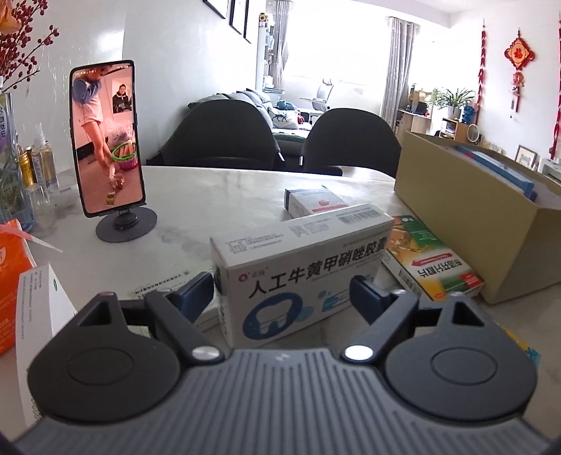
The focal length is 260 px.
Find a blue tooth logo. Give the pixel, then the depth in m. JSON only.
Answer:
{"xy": [272, 315], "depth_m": 0.159}

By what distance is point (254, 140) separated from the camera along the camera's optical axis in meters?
1.062

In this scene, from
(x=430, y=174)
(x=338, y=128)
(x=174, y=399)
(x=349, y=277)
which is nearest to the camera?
(x=174, y=399)

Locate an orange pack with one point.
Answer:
[11,280]

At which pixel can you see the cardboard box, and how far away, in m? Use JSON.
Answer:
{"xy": [491, 217], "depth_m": 0.203}

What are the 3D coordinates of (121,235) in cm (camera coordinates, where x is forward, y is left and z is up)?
(27.3, 19.3, -2.0)

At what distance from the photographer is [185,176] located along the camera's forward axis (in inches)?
17.59

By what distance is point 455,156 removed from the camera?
26.1 cm

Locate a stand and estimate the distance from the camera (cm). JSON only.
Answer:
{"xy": [126, 227], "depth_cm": 28.6}

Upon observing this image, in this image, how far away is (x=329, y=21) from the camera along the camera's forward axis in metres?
3.594

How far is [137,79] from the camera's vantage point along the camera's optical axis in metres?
0.721

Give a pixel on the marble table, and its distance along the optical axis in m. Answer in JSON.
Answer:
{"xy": [210, 209], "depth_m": 0.346}

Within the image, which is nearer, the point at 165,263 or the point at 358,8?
the point at 165,263

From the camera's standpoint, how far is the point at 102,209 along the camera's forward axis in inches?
9.25

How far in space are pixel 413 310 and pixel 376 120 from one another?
1099 millimetres

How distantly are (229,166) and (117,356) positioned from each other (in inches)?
44.37

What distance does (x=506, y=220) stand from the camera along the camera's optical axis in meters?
0.180

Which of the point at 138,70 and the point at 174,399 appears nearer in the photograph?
the point at 174,399

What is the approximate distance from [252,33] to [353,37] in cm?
216.2

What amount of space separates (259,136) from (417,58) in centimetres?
457.3

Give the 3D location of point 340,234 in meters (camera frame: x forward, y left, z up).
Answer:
(0.154, -0.035, -0.010)

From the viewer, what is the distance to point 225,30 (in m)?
1.609
